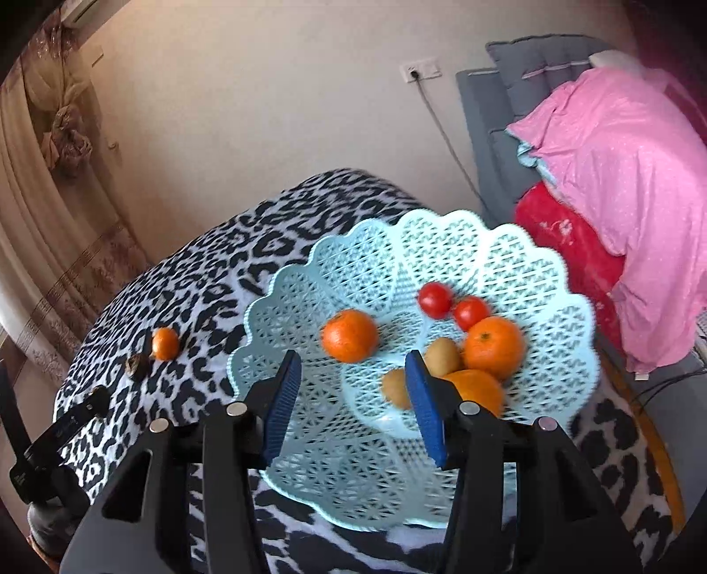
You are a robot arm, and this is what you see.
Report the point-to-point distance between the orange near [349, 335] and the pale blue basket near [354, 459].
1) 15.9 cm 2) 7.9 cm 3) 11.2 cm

2)

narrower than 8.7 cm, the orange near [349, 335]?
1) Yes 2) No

1)

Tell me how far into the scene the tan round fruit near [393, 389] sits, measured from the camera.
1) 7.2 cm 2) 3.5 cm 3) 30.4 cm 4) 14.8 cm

4)

